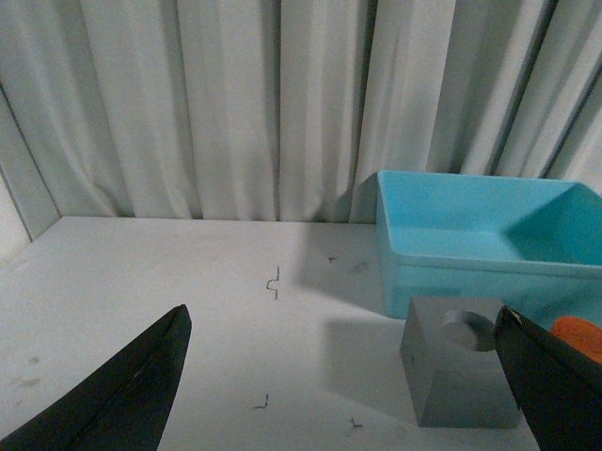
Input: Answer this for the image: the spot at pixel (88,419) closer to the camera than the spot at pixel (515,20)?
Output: Yep.
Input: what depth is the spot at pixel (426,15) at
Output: Roughly 46.8 cm.
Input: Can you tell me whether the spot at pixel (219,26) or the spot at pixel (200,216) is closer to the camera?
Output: The spot at pixel (219,26).
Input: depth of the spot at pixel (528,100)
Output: Roughly 52.7 cm.
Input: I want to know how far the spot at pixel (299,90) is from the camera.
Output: Roughly 51.8 cm.
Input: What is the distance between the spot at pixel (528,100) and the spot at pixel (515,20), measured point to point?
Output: Roughly 10.9 cm.
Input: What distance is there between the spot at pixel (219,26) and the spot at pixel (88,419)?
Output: Roughly 51.6 cm.
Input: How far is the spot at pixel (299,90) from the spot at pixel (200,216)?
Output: Roughly 28.1 cm.
